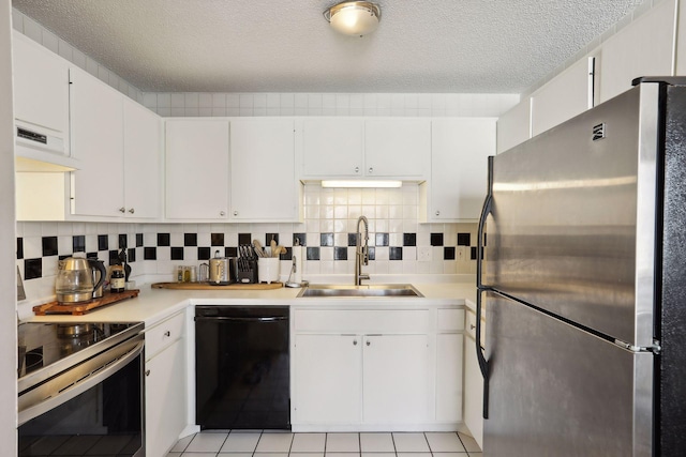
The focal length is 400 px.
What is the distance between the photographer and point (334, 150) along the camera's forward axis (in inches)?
110

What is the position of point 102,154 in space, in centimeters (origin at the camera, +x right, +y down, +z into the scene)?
(-127, -39, 209)

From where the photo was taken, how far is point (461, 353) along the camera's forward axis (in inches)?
97.1

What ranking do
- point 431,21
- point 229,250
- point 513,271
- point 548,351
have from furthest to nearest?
point 229,250
point 431,21
point 513,271
point 548,351

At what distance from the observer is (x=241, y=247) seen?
3035 millimetres

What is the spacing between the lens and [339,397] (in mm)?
2484

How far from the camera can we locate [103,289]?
2.40 meters

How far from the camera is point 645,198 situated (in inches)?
30.9

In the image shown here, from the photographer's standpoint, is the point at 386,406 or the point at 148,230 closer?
the point at 386,406

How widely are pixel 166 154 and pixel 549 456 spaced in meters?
2.74

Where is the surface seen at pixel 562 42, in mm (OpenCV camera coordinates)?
(1232, -1049, 2232)

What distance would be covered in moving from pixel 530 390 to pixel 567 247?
19.3 inches

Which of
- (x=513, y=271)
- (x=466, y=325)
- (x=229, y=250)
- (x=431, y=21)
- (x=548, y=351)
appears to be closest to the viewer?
(x=548, y=351)

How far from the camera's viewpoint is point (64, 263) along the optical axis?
6.83 ft

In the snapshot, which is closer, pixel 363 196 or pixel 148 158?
pixel 148 158

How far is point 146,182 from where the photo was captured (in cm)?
258

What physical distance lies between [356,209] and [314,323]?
1012 mm

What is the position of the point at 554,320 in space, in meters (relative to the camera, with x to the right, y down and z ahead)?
(0.57, 0.25, 1.07)

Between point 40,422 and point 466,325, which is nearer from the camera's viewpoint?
point 40,422

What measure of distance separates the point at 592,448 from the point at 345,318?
1648 mm

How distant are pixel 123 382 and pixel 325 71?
214cm

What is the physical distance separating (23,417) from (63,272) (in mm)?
1033

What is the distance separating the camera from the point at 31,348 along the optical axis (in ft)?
4.97
